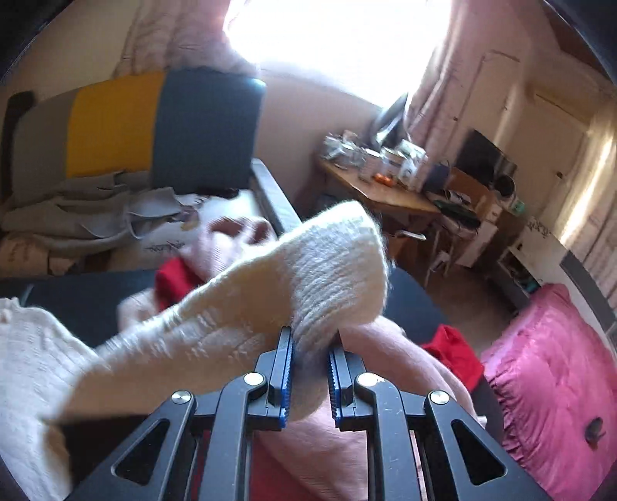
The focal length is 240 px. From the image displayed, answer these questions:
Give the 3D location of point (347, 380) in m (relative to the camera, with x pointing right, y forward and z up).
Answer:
(0.014, 0.076, -0.039)

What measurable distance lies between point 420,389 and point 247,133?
873 millimetres

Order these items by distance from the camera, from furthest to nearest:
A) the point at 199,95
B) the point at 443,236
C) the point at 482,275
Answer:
1. the point at 482,275
2. the point at 443,236
3. the point at 199,95

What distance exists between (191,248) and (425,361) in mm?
341

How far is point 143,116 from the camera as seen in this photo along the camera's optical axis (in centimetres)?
52.0

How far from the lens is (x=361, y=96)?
1.009 m

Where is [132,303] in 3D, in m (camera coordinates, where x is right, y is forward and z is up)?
(-0.241, 0.257, -0.047)

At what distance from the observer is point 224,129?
26.95 inches

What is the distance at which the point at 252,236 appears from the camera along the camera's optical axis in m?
0.353

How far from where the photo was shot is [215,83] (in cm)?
58.5

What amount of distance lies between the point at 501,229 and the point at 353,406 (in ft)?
7.850

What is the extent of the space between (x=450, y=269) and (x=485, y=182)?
90.2cm

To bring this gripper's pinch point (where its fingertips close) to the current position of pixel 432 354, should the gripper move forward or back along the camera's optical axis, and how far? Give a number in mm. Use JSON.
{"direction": "forward", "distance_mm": 260}

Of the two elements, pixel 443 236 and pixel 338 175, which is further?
pixel 443 236

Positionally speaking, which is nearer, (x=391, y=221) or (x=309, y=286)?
(x=309, y=286)

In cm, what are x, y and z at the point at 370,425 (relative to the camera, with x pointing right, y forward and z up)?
(1.9, 6.1, -4.9)

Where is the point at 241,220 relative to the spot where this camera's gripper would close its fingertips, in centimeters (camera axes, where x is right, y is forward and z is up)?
(-10.9, 23.9, 11.5)

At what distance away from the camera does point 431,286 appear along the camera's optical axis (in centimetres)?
144.2

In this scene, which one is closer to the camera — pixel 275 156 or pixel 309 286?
pixel 309 286

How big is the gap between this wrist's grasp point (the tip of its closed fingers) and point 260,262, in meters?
0.049

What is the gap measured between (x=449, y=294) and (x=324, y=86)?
4.947 feet

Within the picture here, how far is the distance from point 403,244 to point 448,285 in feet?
2.378

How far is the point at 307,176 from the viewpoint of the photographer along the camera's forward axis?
121.4 centimetres

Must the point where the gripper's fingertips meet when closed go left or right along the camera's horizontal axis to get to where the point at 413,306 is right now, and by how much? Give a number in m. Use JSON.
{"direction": "right", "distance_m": 0.239}

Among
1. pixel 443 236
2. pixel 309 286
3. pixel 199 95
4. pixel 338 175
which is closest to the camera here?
pixel 309 286

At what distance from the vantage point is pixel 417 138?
1.096 m

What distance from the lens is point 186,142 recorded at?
2.111ft
